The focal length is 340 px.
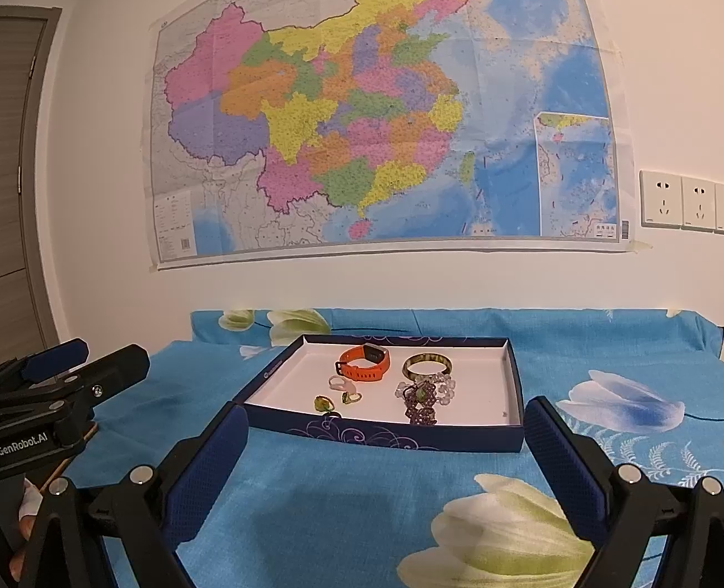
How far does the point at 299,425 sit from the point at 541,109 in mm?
523

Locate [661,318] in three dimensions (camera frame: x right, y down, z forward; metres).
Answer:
(0.481, 0.033, 0.392)

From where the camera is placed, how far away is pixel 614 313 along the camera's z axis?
1.386 ft

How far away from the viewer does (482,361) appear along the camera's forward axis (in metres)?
0.422

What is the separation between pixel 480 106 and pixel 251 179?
40.2 cm

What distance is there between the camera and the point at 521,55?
0.378 meters

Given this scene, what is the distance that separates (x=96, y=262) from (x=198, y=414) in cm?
77.6

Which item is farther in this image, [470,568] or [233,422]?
[470,568]

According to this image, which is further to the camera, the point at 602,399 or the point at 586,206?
the point at 586,206

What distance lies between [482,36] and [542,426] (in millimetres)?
544

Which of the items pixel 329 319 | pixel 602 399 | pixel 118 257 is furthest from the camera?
pixel 118 257

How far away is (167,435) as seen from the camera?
31.9 cm

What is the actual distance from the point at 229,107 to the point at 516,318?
625 mm

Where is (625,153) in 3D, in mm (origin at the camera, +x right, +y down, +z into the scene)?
(392, -220, 368)

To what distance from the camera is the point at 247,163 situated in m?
0.560

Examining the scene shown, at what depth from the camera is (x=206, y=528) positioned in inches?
7.90

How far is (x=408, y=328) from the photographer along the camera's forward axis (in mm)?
519

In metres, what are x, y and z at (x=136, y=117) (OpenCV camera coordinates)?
(-0.558, -0.435, 0.617)

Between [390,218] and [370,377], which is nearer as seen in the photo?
[370,377]

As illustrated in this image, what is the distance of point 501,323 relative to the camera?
1.566 ft

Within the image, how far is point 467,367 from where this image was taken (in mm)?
414

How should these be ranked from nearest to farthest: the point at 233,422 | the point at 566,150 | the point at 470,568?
the point at 233,422 < the point at 470,568 < the point at 566,150

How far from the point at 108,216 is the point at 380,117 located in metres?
0.765
